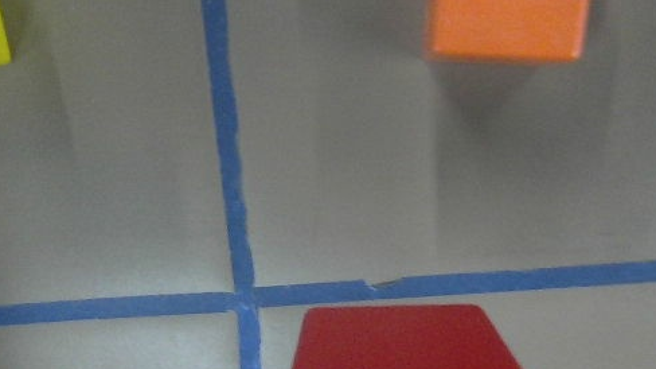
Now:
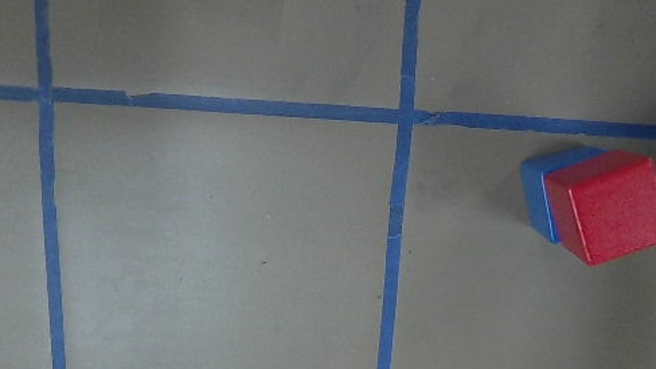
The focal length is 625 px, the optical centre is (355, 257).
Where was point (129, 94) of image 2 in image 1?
[371, 284]
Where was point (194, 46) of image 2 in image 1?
[468, 202]
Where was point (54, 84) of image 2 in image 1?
[258, 283]
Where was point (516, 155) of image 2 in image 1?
out of view
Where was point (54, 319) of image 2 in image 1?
out of view
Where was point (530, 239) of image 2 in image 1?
out of view
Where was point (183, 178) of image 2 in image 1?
out of view
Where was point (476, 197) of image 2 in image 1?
out of view
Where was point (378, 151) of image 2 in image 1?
out of view
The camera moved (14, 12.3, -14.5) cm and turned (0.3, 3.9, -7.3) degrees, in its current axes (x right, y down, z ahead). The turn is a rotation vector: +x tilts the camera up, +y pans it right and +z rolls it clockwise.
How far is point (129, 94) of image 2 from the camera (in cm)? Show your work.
Match in image 1: (371, 284)
Lens distortion: small
With the camera's turn undone = (371, 284) rotated by (-0.3, -3.9, 7.3) degrees = (325, 286)
Shift in x = 325 − 129 = 196 px
Pixels from centre = 325 − 355 = -30 px
Depth = (focal length × move right − pixels from centre × move ahead) ÷ shift = (625 × 14 − (-30) × (-14.5)) ÷ 196 = (8750 − 435) ÷ 196 = 8315 ÷ 196 = 42.4 cm
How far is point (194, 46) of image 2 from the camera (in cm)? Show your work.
Match in image 1: (468, 202)
Lens distortion: small
With the camera's turn undone = (468, 202) rotated by (-0.3, -3.9, 7.3) degrees = (430, 218)
Shift in x = 430 − 194 = 236 px
Pixels from centre = 430 − 355 = 75 px
Depth = (focal length × move right − pixels from centre × move ahead) ÷ shift = (625 × 14 − 75 × (-14.5)) ÷ 236 = (8750 − (-1087.5)) ÷ 236 = 9837.5 ÷ 236 = 41.7 cm
